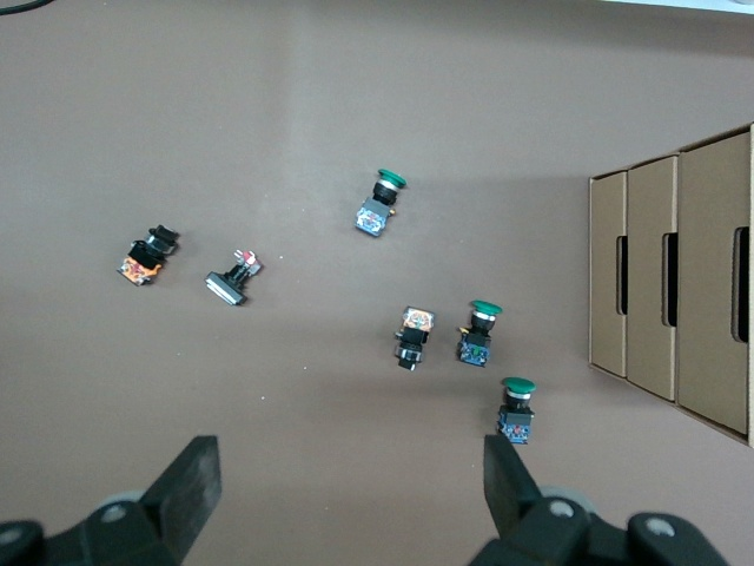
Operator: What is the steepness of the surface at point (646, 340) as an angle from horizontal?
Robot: 89°.
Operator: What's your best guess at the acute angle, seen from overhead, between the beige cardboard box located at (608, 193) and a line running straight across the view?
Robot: 89°.
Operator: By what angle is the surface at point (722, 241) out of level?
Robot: 90°.
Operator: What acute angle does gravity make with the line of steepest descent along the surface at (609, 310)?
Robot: 1°.
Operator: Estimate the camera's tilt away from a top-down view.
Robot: 3°.
